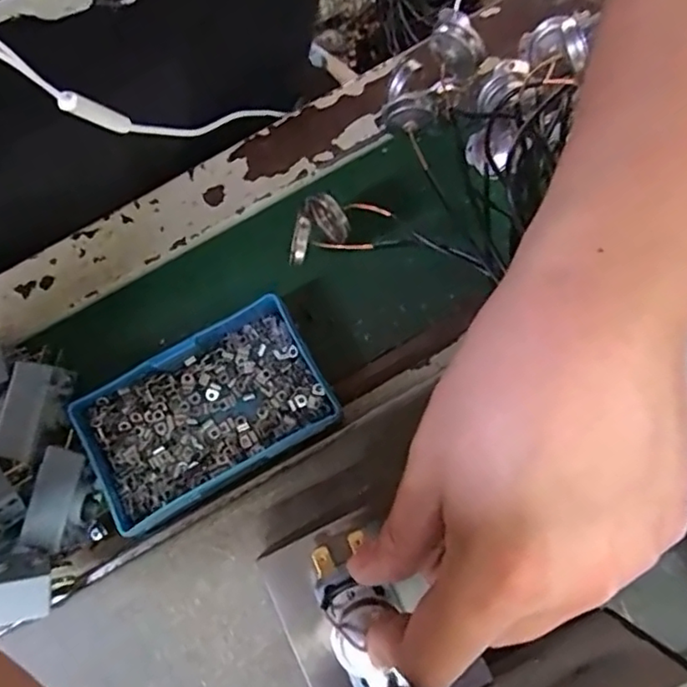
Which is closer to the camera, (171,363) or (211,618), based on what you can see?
(211,618)

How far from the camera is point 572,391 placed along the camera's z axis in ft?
0.504

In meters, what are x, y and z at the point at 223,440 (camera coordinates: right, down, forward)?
(-0.060, 0.049, 0.302)

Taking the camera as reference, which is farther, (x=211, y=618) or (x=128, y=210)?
(x=128, y=210)

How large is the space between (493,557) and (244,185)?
0.240 m

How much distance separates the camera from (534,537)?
14.9cm

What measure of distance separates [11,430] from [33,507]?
38 mm

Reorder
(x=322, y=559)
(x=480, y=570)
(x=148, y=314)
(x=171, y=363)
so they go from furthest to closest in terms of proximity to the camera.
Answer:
1. (x=148, y=314)
2. (x=171, y=363)
3. (x=322, y=559)
4. (x=480, y=570)

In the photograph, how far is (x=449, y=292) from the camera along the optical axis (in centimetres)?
31.9

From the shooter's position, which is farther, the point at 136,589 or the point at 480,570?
the point at 136,589

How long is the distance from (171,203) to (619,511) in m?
0.265

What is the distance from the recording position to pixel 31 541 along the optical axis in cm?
28.0

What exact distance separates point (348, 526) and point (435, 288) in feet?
0.446

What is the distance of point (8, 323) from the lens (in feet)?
1.048

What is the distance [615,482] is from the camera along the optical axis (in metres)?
0.156

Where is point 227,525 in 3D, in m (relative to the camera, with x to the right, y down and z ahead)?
(-0.052, 0.081, 0.271)

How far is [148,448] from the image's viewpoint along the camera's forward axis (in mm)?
298

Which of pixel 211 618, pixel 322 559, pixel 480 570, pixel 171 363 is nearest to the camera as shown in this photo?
pixel 480 570

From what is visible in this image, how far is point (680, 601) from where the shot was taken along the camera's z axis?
0.259m

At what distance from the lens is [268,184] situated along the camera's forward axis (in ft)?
1.070

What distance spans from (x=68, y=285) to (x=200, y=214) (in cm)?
8.0

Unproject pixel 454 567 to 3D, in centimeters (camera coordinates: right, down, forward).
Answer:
(3.0, 6.0, 16.2)

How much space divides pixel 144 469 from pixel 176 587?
58 millimetres
